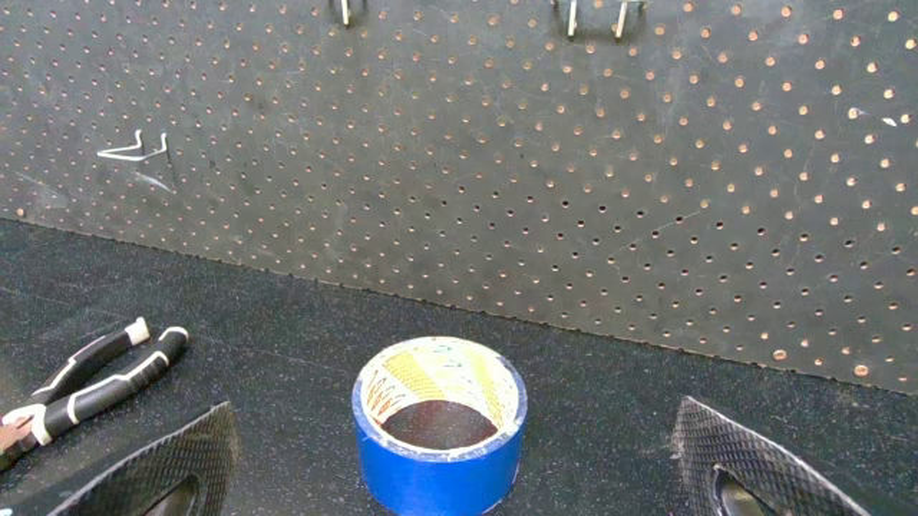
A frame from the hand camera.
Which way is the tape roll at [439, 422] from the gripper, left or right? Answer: Left, judging by the image.
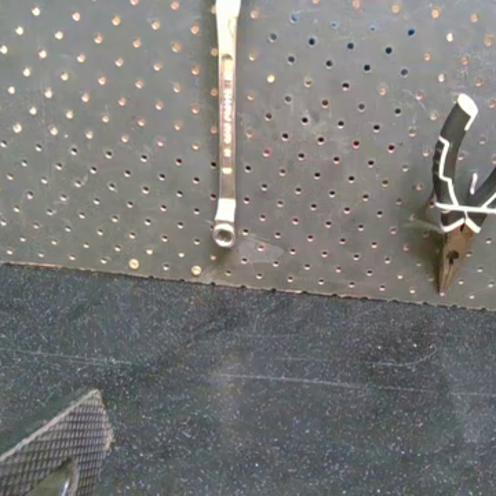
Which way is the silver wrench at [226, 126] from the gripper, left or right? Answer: Left, judging by the image.
